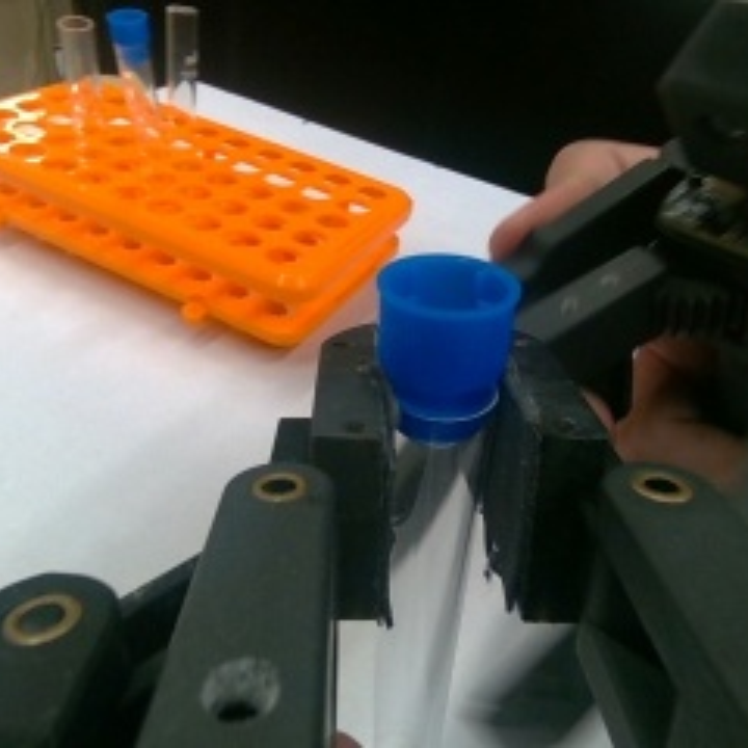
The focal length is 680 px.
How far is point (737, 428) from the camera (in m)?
0.162
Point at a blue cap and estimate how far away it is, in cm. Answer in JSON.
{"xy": [450, 335], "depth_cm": 8.7}
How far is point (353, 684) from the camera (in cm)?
20.6
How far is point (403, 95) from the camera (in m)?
1.123
